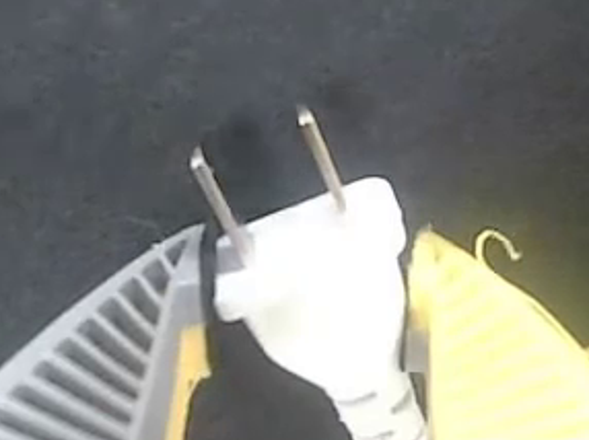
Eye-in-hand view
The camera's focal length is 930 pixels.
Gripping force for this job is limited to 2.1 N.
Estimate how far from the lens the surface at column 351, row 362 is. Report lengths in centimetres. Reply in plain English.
About 12.6 cm from the camera.

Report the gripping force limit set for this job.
2.1 N

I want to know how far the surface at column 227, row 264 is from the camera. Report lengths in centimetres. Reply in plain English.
Approximately 12.1 cm.

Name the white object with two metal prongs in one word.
Plug

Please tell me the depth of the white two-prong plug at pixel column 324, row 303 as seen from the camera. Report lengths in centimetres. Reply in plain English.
12.2 cm from the camera.

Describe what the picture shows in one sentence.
A white two-prong electrical plug sits between a grey gripper finger and a yellow one, against a dark background.

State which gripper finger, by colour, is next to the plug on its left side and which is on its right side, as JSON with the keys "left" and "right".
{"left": "grey", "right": "yellow"}

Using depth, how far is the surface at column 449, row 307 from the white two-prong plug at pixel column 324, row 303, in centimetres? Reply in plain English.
Around 1.7 cm, point to point.

